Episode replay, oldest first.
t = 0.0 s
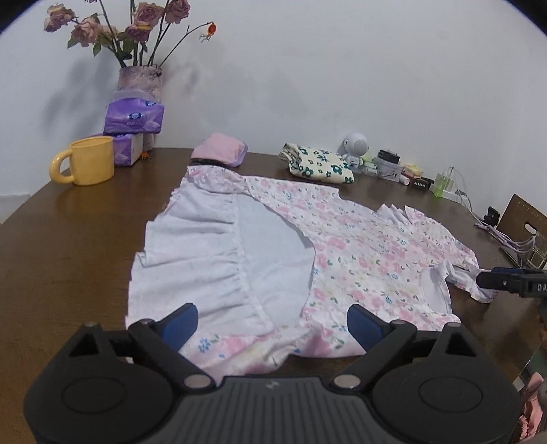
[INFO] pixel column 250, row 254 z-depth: 271 millimetres.
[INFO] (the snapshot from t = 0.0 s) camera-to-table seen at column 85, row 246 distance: 233 millimetres.
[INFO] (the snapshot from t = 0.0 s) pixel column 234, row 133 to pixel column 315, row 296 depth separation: 486 millimetres.
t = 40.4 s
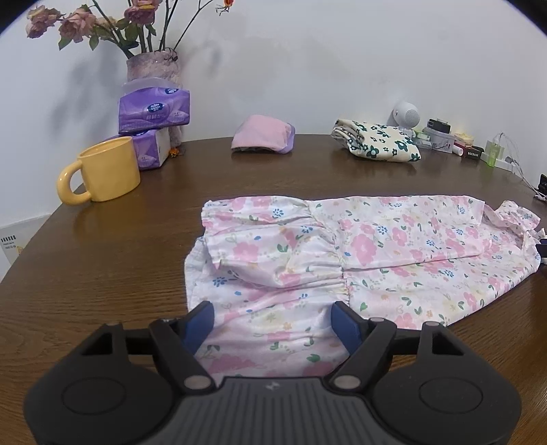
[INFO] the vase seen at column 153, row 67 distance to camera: 390 millimetres.
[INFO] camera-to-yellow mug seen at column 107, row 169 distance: 298 millimetres.
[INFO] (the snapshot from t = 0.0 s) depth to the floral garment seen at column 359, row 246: 315 millimetres.
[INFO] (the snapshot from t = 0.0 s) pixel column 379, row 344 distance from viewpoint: 76 millimetres.
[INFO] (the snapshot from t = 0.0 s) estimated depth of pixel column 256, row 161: 643 millimetres.
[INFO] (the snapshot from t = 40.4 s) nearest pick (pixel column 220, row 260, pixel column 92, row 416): Pixel column 92, row 416.
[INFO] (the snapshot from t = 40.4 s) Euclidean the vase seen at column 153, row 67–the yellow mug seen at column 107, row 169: 281 millimetres.
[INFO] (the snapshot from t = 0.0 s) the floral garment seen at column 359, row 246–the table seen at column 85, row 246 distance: 336 millimetres.
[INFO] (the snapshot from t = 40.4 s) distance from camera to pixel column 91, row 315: 157 millimetres.
